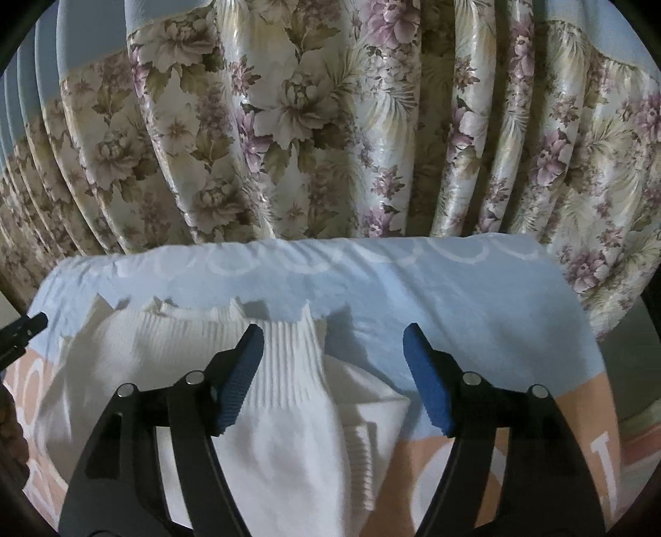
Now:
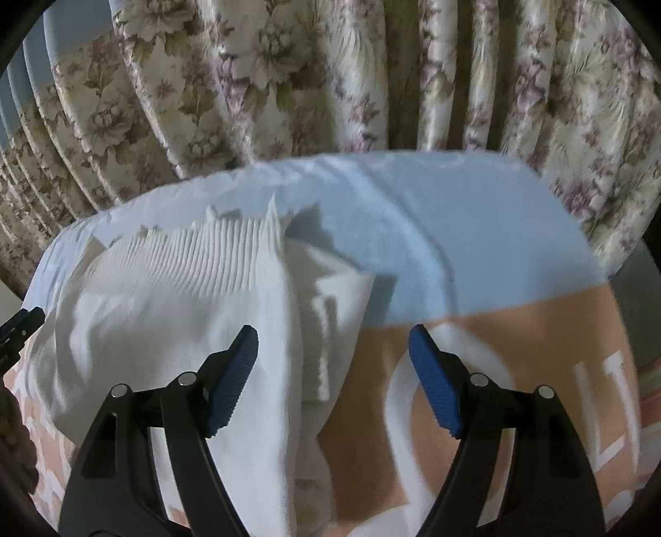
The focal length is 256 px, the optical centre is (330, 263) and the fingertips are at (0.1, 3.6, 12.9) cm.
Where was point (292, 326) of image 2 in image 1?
[341, 454]
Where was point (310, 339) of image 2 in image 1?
[355, 462]
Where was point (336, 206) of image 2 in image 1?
[367, 310]
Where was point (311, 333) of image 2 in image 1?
[356, 457]
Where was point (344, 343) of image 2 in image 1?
[383, 460]
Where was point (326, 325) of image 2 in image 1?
[369, 449]
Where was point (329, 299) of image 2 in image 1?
[370, 425]
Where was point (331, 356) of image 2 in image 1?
[373, 473]
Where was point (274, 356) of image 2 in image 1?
[329, 484]
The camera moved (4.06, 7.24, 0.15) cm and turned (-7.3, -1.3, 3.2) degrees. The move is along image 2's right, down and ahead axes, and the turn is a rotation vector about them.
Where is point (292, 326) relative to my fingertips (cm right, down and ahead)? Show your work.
Match in image 1: (341, 454)
Lens distortion: too large to triangulate
Depth: about 15.4 cm
Right of the camera: about -2.4 cm
Down from the camera: about 3.9 cm
Offset = (right, down, depth) - fingertips = (-2.4, 3.9, 15.4) - (0.1, 3.6, 12.9) = (-2.5, 0.3, 2.5) cm
Is that point where the fingertips would close? no
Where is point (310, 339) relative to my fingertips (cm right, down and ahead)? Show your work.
Match in image 1: (355, 462)
Lens distortion: too large to triangulate
Depth: about 16.0 cm
Right of the camera: about -1.3 cm
Down from the camera: about 4.9 cm
Offset = (right, down, depth) - fingertips = (-1.3, 4.9, 16.0) - (0.1, 3.6, 12.9) = (-1.4, 1.3, 3.1) cm
Is that point where the fingertips would close? no
